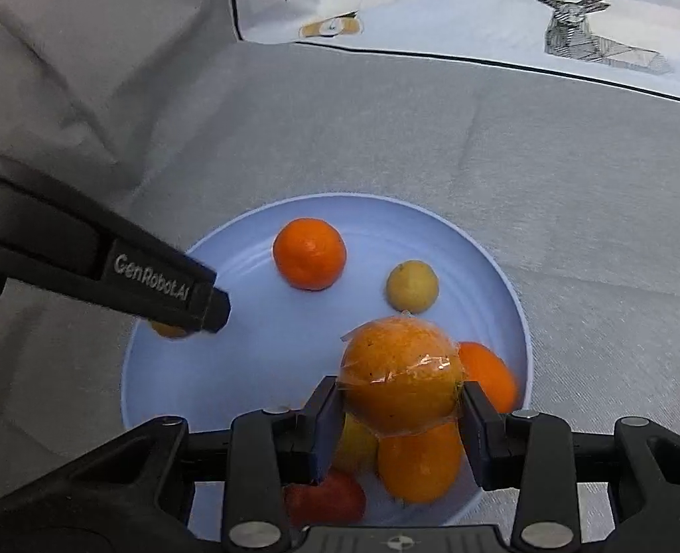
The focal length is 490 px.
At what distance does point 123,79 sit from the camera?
310 millimetres

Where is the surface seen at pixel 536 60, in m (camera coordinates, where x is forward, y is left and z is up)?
(0.368, -0.162, 0.184)

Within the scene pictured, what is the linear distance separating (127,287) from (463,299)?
161mm

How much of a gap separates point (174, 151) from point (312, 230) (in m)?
0.19

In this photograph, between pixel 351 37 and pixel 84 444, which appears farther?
pixel 351 37

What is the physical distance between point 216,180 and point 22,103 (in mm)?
151

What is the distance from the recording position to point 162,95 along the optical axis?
0.36m

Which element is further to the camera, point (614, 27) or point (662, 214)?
point (614, 27)

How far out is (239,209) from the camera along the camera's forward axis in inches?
12.55

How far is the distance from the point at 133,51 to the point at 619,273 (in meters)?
0.35

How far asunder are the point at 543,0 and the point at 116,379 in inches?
19.34

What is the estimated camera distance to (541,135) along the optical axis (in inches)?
12.36

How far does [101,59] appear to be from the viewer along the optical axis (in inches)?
11.59

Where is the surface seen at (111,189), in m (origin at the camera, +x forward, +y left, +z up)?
(0.337, 0.171, 0.063)

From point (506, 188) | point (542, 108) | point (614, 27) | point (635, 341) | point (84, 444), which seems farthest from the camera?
point (614, 27)

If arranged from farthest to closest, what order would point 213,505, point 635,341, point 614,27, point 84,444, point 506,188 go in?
point 614,27 > point 506,188 > point 84,444 > point 635,341 > point 213,505

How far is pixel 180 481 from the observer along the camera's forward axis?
0.08 meters

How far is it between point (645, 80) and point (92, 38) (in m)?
0.43

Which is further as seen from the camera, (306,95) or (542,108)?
(306,95)

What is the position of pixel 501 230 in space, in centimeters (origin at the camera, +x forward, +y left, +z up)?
(27.2, -9.2, 2.6)

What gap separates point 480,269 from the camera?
234 millimetres

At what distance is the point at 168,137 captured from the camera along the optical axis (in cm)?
37.6

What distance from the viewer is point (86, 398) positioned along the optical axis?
25.3cm
